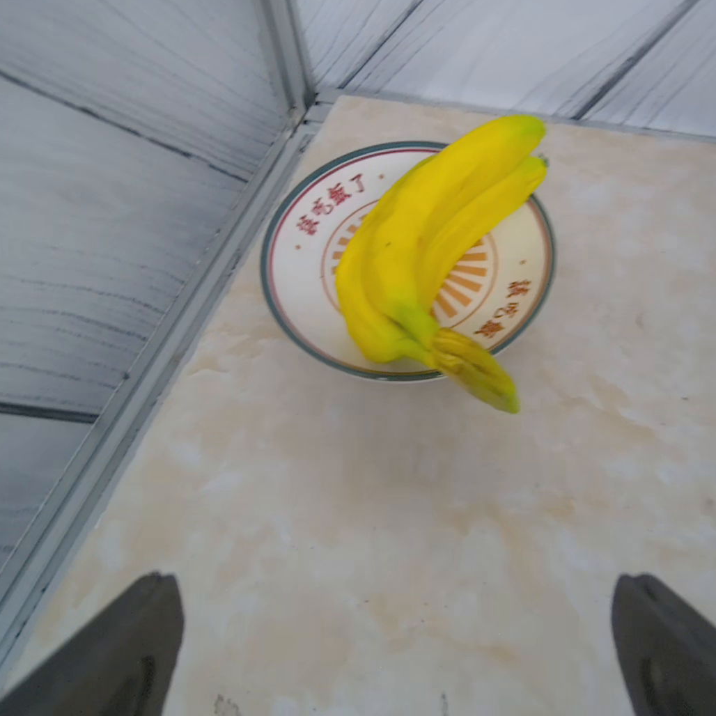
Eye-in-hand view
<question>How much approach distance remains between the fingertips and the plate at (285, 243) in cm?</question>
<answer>26.1</answer>
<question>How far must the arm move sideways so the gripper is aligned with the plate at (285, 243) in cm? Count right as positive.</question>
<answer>-6.8</answer>
